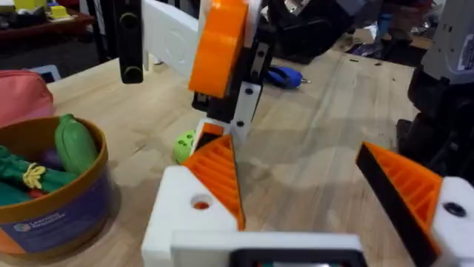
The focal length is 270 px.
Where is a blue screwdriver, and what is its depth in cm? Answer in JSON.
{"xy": [285, 76], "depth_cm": 62.5}
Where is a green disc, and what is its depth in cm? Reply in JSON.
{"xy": [184, 145], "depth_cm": 41.4}
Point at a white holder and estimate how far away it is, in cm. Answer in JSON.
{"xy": [181, 218], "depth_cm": 12.3}
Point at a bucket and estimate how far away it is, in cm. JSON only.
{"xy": [52, 200], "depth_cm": 23.1}
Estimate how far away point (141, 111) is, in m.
0.523
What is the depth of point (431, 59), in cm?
36.2
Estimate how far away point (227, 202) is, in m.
0.130
